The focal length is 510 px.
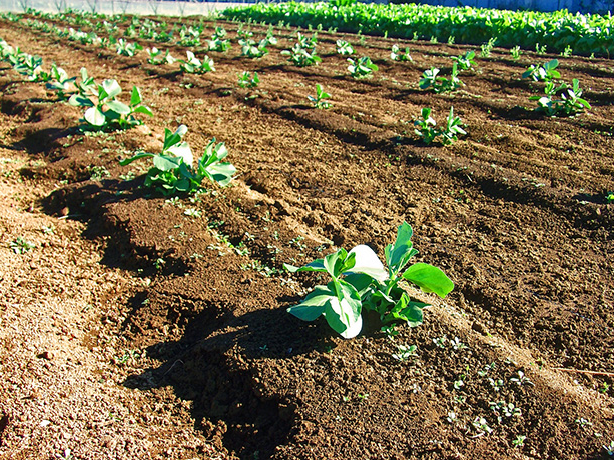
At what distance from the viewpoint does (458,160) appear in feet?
13.4

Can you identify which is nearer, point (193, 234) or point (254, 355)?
point (254, 355)

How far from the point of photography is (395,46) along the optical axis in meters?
8.11

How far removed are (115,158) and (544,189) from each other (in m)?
3.36

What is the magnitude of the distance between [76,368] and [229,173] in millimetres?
1719

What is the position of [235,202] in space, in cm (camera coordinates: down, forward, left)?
(-19, 351, 48)

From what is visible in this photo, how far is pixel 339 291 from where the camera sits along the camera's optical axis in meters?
2.03

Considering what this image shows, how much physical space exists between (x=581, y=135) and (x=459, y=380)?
3.40 metres

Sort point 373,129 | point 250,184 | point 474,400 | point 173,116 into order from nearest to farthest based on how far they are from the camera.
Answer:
point 474,400 < point 250,184 < point 373,129 < point 173,116

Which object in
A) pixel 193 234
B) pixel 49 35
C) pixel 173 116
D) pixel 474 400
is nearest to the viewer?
pixel 474 400

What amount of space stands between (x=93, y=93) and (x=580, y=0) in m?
18.1

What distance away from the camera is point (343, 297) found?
2.07 m

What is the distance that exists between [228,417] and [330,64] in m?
7.26

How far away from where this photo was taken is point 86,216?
12.1 feet

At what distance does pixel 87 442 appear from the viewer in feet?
6.23

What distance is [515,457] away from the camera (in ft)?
5.57

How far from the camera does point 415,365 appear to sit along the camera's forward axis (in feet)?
6.79

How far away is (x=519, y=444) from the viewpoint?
1.74 m

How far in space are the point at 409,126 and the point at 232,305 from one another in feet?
10.1

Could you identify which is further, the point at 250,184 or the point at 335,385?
the point at 250,184

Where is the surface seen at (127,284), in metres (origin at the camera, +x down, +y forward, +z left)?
(0.30, 2.92, 1.00)

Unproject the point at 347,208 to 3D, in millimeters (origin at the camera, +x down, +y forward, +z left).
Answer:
(-148, 3499, -277)

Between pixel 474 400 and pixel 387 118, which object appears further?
pixel 387 118
